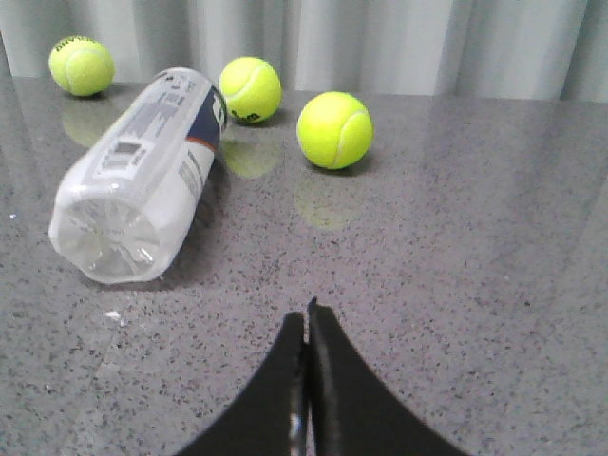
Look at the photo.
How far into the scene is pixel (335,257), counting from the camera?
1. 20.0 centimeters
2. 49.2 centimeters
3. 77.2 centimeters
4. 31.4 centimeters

4.

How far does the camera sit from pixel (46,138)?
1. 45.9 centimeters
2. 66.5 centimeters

1.

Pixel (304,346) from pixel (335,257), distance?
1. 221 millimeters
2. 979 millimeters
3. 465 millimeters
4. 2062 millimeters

1.

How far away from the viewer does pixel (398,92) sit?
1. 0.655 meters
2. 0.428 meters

1.

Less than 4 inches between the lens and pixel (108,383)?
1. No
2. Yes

1.

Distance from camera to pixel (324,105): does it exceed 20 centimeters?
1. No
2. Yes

2.

